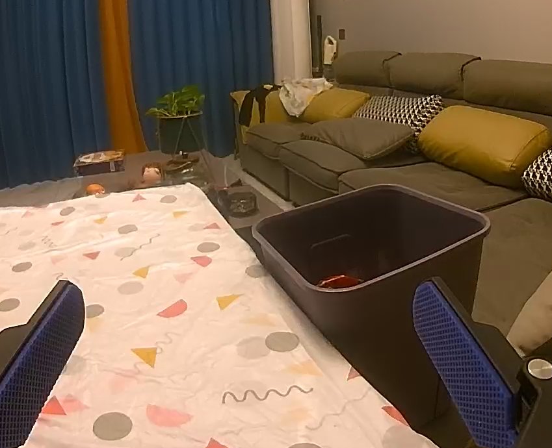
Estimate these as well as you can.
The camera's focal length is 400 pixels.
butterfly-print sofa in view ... no
sofa pixel ... [512, 85]
